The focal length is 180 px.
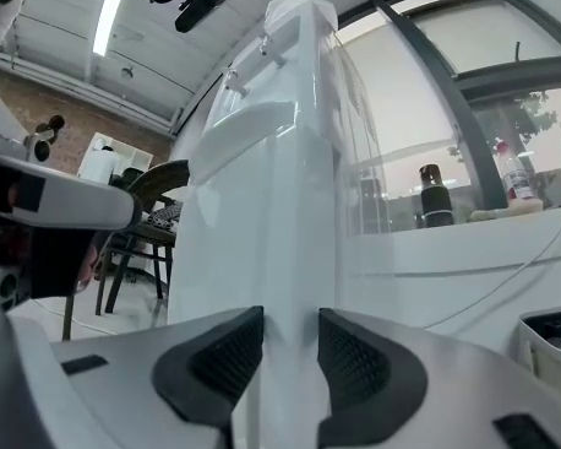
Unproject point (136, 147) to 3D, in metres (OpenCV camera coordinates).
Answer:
(-2.508, -1.298, 2.641)

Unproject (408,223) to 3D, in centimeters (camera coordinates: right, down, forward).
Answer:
(49.6, -0.1, 62.3)

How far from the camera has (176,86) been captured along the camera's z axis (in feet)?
7.72

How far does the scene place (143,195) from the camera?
459 millimetres

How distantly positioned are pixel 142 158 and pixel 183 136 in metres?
0.78

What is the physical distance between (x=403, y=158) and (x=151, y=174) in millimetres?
937

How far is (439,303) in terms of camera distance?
26.9 centimetres

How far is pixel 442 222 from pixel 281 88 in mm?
558

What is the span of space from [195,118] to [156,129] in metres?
1.06

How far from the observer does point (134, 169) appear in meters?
1.61

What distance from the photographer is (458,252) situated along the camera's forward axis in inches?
10.46

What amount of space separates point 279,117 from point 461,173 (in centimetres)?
75.5

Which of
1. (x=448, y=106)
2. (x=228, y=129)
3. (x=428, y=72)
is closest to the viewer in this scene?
(x=228, y=129)

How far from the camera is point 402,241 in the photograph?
1.141ft

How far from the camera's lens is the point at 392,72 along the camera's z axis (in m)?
0.76

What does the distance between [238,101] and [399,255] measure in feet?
1.61

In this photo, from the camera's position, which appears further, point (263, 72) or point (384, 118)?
point (384, 118)

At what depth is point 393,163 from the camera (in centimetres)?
70.9

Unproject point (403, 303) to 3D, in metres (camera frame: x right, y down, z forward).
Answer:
(0.250, 0.165, 0.316)

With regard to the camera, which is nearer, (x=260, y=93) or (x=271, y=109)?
(x=271, y=109)

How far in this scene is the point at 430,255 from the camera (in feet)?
0.99

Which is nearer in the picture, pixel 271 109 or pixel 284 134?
pixel 284 134

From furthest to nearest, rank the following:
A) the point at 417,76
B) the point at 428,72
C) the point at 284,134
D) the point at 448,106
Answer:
the point at 417,76 > the point at 428,72 > the point at 448,106 > the point at 284,134
